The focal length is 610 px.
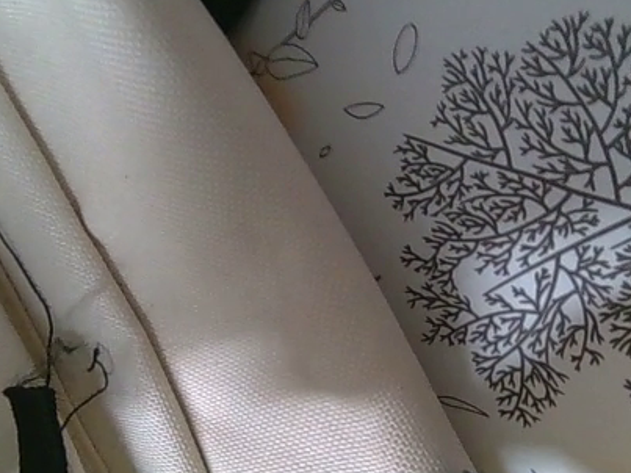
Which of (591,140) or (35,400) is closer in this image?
(591,140)

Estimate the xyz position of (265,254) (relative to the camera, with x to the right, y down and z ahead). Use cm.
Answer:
(-0.8, 0.3, 10.3)

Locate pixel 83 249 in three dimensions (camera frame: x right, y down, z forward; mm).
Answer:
(-44, 3, 116)

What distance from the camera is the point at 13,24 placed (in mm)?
111

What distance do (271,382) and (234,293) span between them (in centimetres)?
1.7

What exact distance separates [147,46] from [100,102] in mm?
13

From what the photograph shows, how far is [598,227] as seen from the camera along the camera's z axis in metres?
0.085

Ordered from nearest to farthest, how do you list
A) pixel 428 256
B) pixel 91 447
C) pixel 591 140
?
pixel 591 140 < pixel 428 256 < pixel 91 447

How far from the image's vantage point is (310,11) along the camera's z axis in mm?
108

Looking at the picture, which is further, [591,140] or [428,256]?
[428,256]

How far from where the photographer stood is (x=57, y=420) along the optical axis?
0.119m

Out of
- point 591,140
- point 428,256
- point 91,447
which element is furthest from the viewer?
point 91,447

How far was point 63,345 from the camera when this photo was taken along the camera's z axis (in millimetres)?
124

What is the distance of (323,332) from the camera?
100mm

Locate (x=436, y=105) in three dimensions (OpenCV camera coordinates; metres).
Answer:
(0.019, -0.020, 0.097)

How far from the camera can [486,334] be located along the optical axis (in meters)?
0.099

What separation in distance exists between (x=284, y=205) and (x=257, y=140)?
0.47 inches

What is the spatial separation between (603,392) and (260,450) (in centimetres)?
5.7

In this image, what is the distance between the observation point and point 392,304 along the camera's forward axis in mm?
110

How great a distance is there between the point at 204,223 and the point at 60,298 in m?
0.040

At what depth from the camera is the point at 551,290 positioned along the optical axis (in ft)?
0.298
